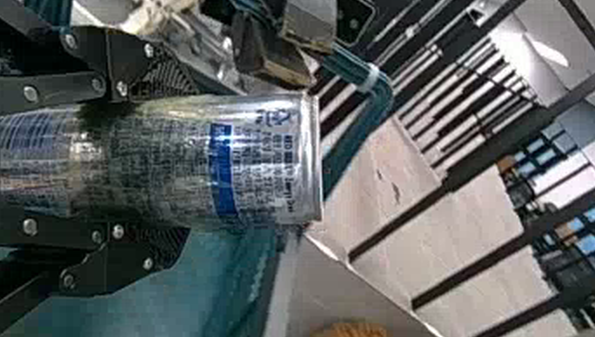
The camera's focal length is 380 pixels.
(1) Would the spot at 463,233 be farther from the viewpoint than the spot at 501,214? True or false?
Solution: False.
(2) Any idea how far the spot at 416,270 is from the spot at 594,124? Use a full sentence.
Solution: A straight line from the spot at 416,270 to the spot at 594,124 would be 527 cm long.
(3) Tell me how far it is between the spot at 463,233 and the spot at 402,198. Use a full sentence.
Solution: The segment joining the spot at 463,233 and the spot at 402,198 has a length of 66 cm.
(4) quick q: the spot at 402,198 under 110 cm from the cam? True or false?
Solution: False.
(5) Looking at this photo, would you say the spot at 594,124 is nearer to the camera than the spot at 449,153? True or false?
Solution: False.
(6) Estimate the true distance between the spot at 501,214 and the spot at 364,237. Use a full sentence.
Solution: The actual distance between the spot at 501,214 and the spot at 364,237 is close to 270 cm.
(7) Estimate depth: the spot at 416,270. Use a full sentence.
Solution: In this image, the depth of the spot at 416,270 is roughly 141 cm.
